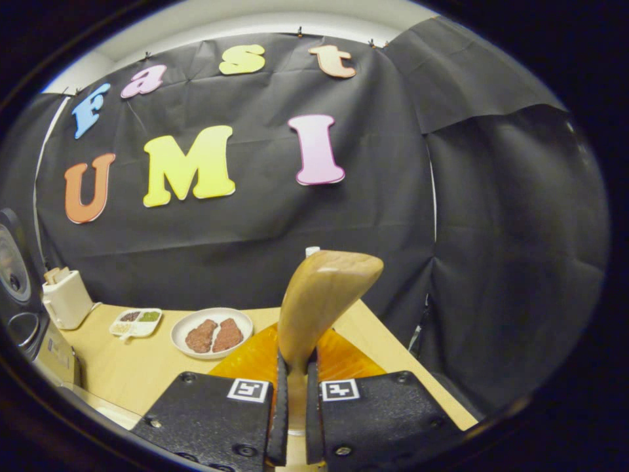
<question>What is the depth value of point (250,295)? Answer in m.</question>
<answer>That's 0.717 meters.</answer>
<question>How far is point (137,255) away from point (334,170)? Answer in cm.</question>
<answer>Looks like 80.0 centimeters.</answer>
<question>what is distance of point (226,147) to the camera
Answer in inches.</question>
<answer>It's 25.0 inches away.</answer>
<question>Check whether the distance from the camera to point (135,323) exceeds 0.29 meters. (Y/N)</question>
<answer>Y</answer>
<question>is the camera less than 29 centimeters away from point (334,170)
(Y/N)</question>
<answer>N</answer>
